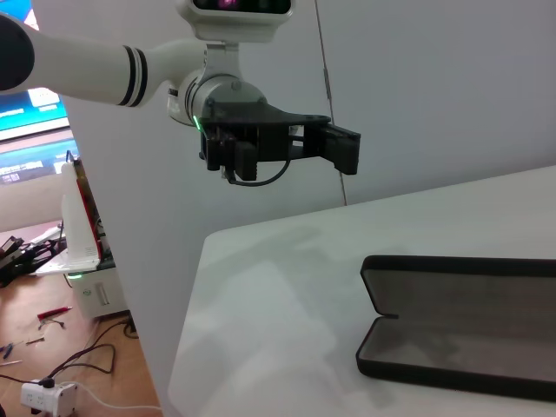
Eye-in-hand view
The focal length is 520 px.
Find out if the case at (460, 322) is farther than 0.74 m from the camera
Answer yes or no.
No
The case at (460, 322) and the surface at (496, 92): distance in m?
About 0.445 m
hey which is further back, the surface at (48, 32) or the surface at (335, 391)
The surface at (48, 32)
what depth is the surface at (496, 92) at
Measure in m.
About 0.775 m
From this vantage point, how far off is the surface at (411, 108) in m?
About 0.774 m
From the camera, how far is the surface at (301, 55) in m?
About 0.736 m
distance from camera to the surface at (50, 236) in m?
About 2.881 m
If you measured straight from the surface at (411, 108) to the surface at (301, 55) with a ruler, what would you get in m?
About 0.180 m
